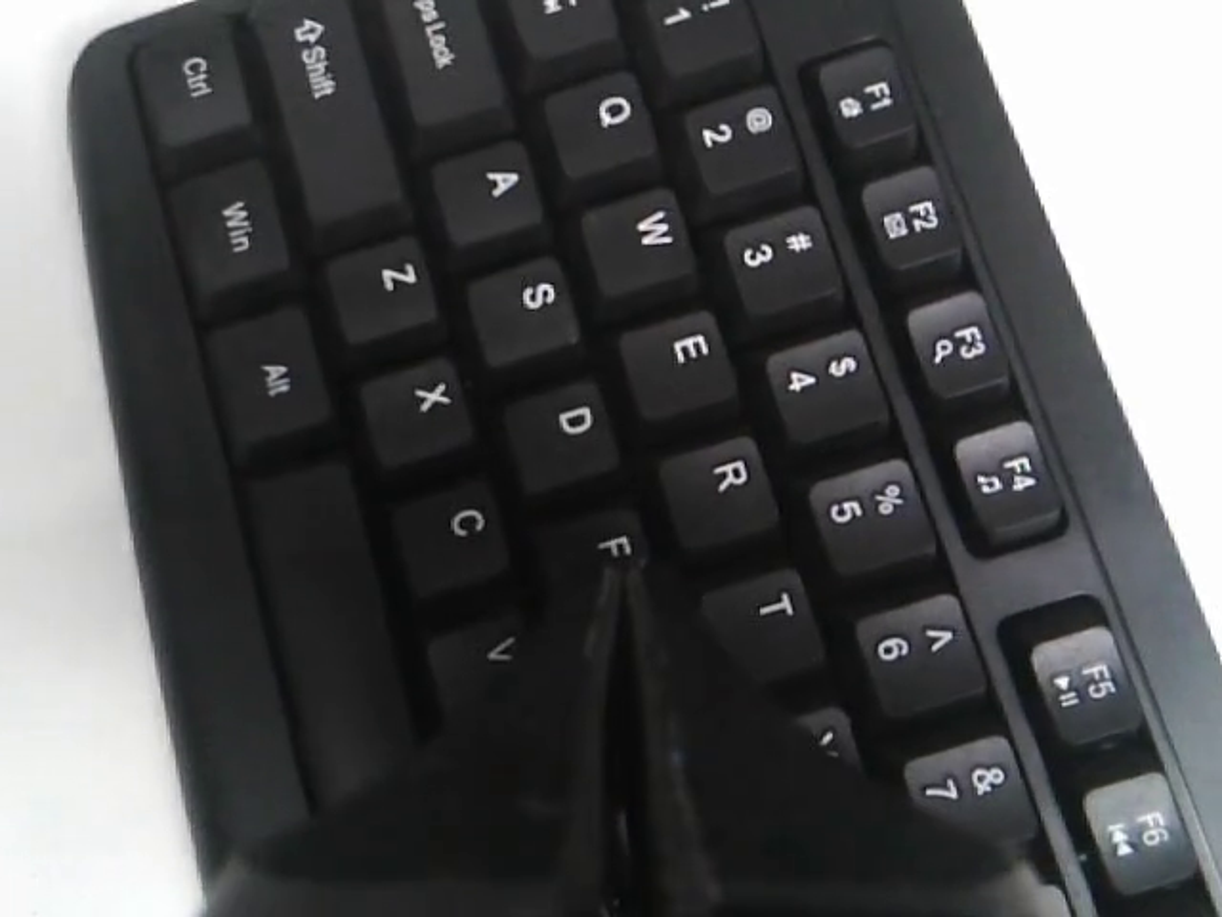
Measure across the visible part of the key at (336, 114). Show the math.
Physical span ≈ 1.4 cm
Edges: (284, 128), (374, 104)
Span in pixels = √((374 − 284)² + (128 − 104)²) = 93 px
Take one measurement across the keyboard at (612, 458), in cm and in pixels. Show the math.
Physical span ≈ 14.8 cm
Edges: (123, 458), (1138, 458)
Span in pixels = 1138 − 123 = 1015 px
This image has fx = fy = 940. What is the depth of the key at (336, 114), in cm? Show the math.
Distance from the camera = focal length × physical span / span in pixels = 940 × 1.4 / 93 = 14.2 cm
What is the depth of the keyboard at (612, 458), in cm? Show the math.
Distance from the camera = focal length × physical span / span in pixels = 940 × 14.8 / 1015 = 13.7 cm
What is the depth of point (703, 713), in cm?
7.9
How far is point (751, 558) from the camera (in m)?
0.132
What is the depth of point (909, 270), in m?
0.134
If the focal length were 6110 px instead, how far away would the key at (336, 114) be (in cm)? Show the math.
Distance from the camera = focal length × physical span / span in pixels = 6110 × 1.4 / 93 = 92.0 cm
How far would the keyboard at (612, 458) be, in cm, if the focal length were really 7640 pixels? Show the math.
Distance from the camera = focal length × physical span / span in pixels = 7640 × 14.8 / 1015 = 111.4 cm
